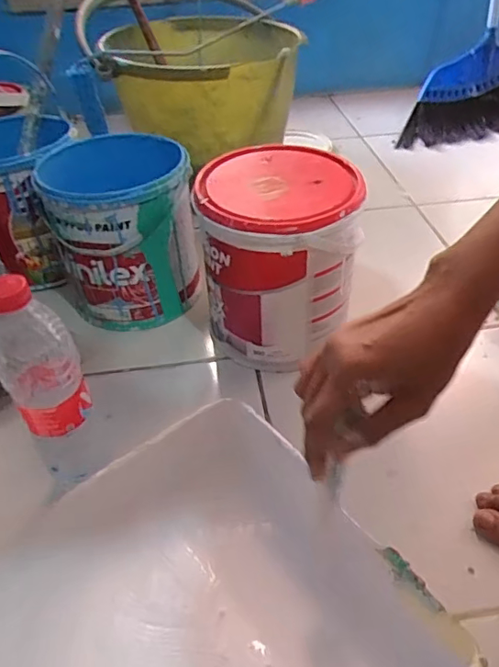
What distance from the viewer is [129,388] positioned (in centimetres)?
60.0

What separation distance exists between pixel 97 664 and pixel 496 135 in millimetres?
1176

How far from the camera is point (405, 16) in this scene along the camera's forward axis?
1.297 metres

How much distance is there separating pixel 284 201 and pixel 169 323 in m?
0.242

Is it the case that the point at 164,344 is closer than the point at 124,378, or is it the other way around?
the point at 124,378

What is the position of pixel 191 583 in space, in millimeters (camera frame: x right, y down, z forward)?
(-46, 197, 417)

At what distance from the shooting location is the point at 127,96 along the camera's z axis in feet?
2.561

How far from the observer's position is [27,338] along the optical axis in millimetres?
394

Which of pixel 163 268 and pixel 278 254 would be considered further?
pixel 163 268

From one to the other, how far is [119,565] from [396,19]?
4.446ft

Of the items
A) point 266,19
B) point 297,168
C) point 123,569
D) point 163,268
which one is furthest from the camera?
point 266,19

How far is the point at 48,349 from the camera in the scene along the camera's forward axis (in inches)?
15.91

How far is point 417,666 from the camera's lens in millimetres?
355

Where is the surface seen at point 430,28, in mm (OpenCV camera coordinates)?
(469, -789, 1370)

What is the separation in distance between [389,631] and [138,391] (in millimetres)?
350

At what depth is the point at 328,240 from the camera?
51.3cm

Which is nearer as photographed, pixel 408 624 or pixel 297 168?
pixel 408 624

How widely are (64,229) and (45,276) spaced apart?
17.3cm

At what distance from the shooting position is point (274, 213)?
50.8cm

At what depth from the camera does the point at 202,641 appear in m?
0.388

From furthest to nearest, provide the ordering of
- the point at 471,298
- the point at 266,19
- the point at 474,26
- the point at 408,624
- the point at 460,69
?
the point at 474,26, the point at 460,69, the point at 266,19, the point at 408,624, the point at 471,298

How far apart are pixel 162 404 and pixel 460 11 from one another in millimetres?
1379

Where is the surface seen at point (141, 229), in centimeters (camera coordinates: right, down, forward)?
(-12.1, -11.7, 59.5)
